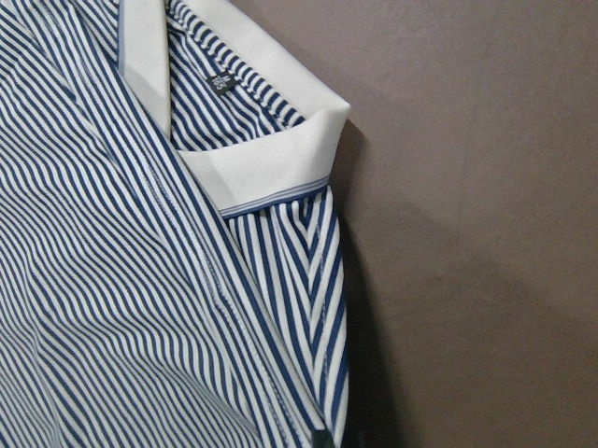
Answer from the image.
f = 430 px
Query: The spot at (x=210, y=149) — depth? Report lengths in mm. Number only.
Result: 229
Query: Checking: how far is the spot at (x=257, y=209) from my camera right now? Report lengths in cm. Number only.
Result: 21
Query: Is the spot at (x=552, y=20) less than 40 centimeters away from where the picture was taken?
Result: Yes
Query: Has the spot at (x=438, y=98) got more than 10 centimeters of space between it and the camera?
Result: Yes
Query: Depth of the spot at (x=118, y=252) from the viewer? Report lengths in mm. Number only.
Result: 243
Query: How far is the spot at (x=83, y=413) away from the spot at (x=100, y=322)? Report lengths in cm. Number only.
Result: 6
